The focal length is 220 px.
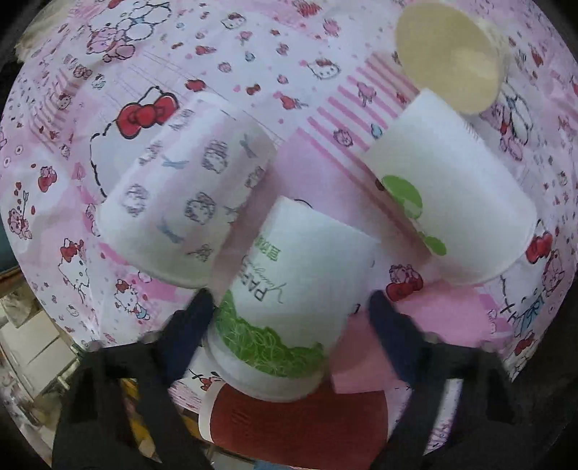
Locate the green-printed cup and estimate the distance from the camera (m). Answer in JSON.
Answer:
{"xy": [289, 289], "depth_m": 0.079}

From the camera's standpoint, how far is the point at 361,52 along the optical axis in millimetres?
104

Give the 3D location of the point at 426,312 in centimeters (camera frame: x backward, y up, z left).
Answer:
(-10.9, -4.6, -8.2)

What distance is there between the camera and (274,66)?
11.2 cm

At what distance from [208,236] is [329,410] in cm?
13.0

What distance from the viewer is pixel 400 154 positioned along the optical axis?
77 mm

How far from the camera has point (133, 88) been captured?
0.12 m

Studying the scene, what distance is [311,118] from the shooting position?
0.388ft

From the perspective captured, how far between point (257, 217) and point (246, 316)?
0.07m

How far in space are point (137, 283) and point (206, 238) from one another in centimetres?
10.7

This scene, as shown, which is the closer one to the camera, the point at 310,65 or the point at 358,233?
the point at 358,233

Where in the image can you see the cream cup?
(448,54)

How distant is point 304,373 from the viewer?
0.08 metres

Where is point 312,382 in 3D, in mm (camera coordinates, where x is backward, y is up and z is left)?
(-90, -71, -11)

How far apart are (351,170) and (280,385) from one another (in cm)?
11.9

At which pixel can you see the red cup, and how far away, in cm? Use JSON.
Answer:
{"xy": [299, 423], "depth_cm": 10.3}

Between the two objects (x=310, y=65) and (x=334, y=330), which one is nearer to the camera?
(x=334, y=330)

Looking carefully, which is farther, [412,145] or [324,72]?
[324,72]

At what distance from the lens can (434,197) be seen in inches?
2.98

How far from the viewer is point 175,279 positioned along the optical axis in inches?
3.13
